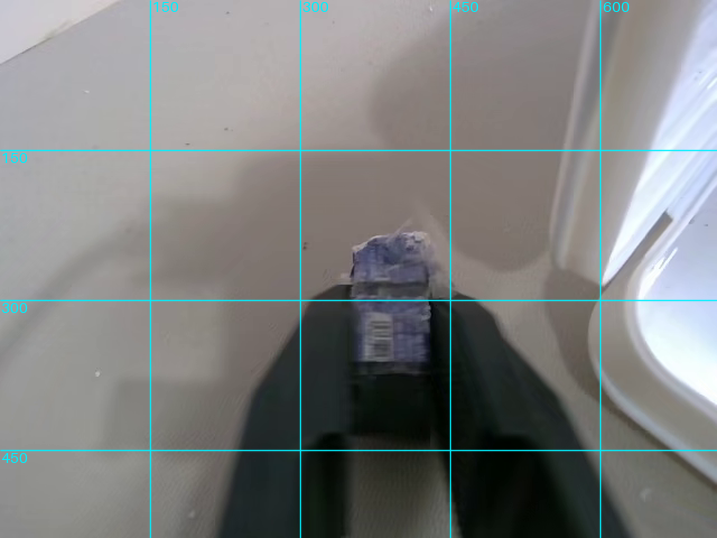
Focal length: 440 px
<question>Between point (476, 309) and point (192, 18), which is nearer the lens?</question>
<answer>point (476, 309)</answer>
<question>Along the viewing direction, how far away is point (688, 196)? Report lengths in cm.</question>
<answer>9.2 cm</answer>
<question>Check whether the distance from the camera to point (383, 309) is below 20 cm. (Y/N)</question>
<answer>Y</answer>
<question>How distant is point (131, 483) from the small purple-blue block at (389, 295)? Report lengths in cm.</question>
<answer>6.7 cm</answer>
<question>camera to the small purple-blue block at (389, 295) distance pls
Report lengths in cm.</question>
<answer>9.0 cm</answer>
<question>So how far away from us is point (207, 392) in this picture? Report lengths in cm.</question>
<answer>9.9 cm</answer>
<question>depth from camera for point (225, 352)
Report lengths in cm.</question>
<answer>10.3 cm</answer>
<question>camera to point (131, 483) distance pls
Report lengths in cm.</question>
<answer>9.2 cm</answer>
